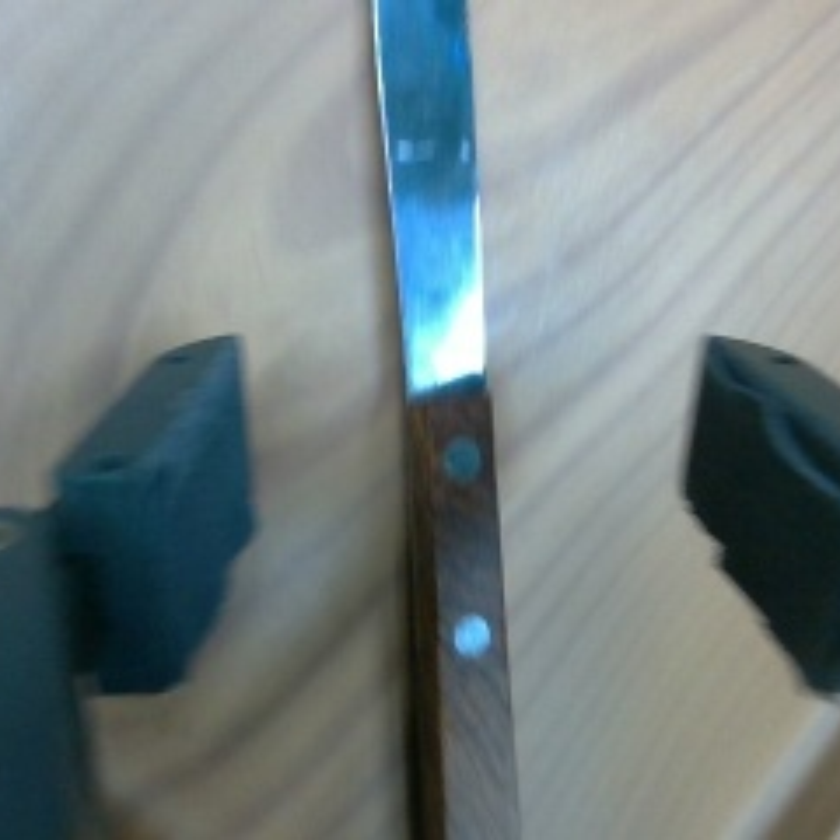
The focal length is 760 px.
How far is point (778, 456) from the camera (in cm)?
8.0
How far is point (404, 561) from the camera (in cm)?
12.3
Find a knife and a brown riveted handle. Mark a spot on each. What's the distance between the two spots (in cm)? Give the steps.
Knife: pixel (463, 803), depth: about 10.8 cm
Brown riveted handle: pixel (460, 649), depth: about 10.6 cm
Difference across the image: about 2.3 cm
Depth difference = 10.8 - 10.6 = 0.2 cm
Total distance = sqrt(difference across the image^2 + depth difference^2) = sqrt(2.3^2 + 0.2^2) = 2.3 cm
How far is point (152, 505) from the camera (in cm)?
7.0
